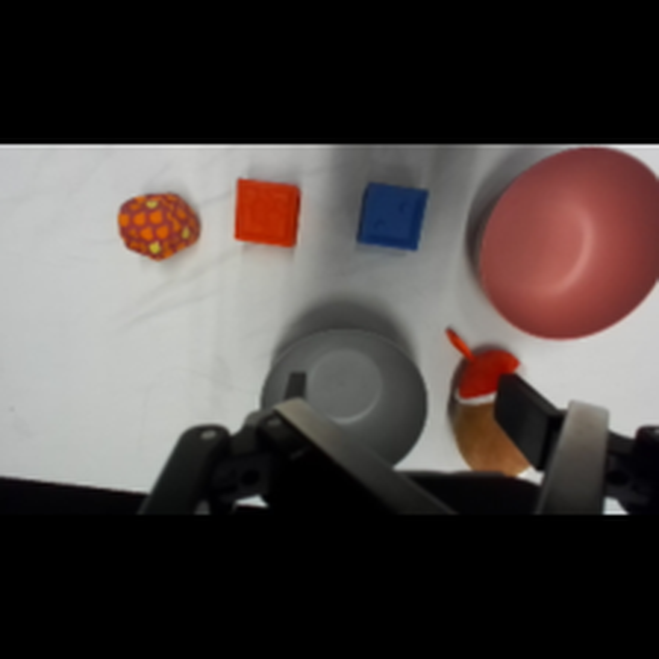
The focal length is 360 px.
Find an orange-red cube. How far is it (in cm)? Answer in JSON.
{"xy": [269, 213], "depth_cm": 33.5}
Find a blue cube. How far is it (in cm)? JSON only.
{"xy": [392, 216], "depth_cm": 33.7}
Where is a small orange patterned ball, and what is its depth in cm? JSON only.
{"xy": [160, 225], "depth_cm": 33.4}
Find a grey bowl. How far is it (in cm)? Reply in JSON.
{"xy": [345, 386], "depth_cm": 42.6}
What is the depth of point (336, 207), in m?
0.380
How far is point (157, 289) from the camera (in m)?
0.403
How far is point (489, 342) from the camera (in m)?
0.418
